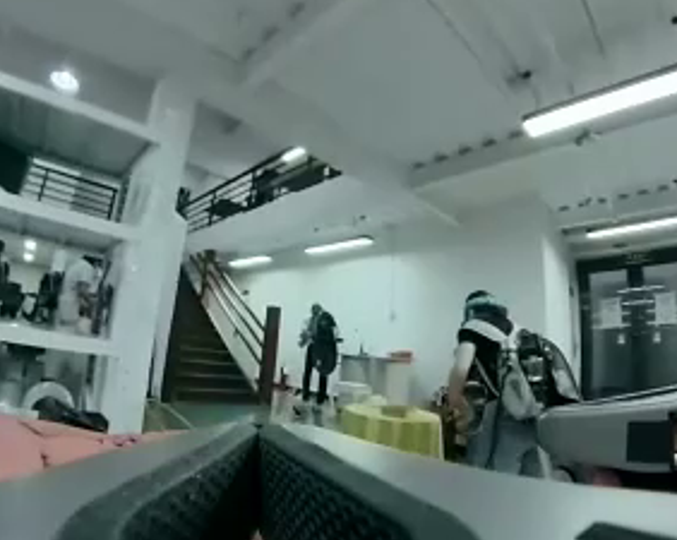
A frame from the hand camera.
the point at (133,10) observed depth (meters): 1.6
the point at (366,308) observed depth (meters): 5.1
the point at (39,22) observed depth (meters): 1.2
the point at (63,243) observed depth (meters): 1.4
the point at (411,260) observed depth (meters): 4.8
